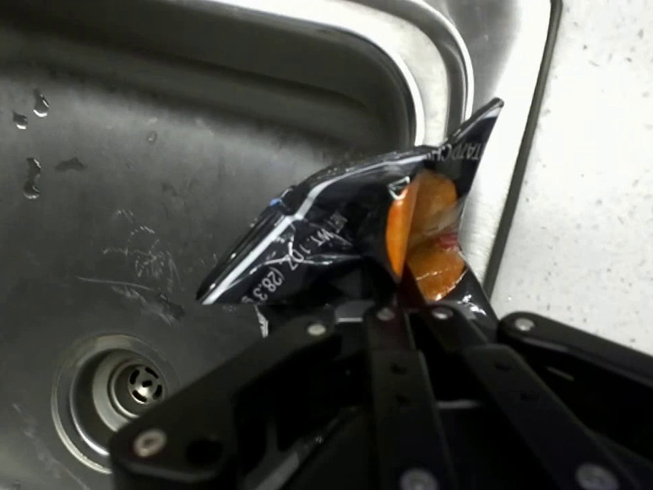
- Determine whether point x=270, y=36 or the black packet at pixel x=325, y=239 is closer to the camera.
- The black packet at pixel x=325, y=239
- Order point x=303, y=131 and point x=245, y=48 by distance to the camera: which is closest?
- Point x=245, y=48
- Find the depth of point x=556, y=174. I need it in millimeters.
- 240 mm
- Point x=196, y=320 closer than 560 mm to the lens?
- Yes
- Which is more close to camera, point x=598, y=241 or point x=405, y=344?
- Point x=405, y=344
- Give an estimate of the distance between the black packet at pixel x=325, y=239 and point x=245, y=48. I need it in millimeters.
- 198 mm
- What's the as-the-crow-flies distance from point x=303, y=131 to point x=196, y=320? I need it in millimeters.
- 169 mm
- How far from point x=598, y=241 is point x=270, y=36? I need it in millimeters.
- 197 mm
